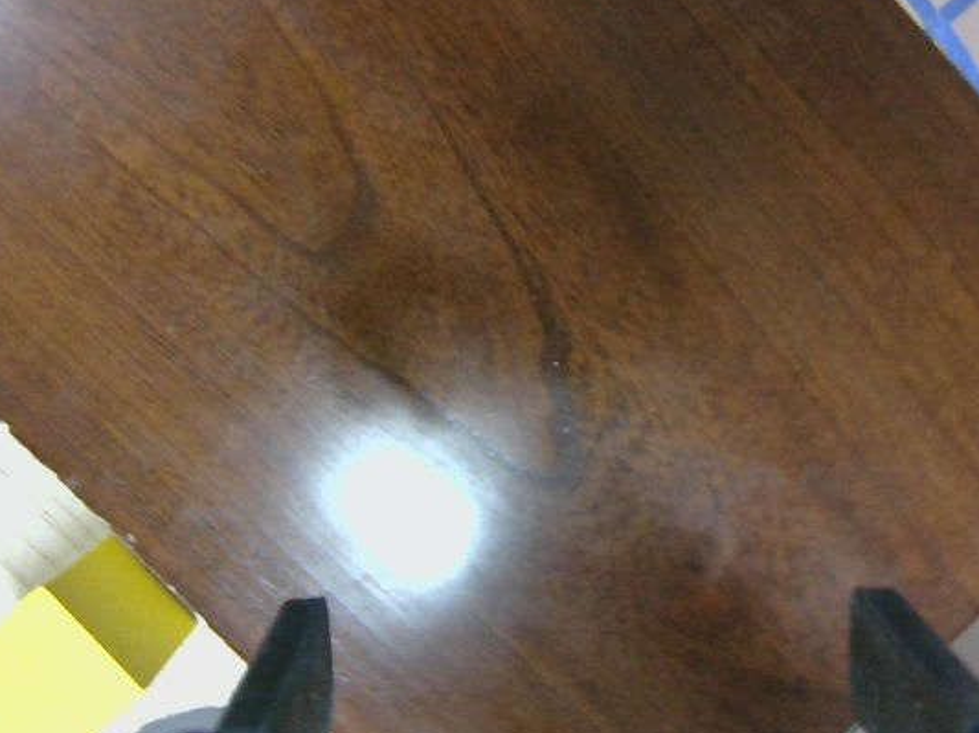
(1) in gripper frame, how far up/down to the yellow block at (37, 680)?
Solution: down: 0.08 metres
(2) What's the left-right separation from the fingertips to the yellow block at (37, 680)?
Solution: left: 0.17 metres
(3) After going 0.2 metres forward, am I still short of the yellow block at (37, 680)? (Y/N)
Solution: N
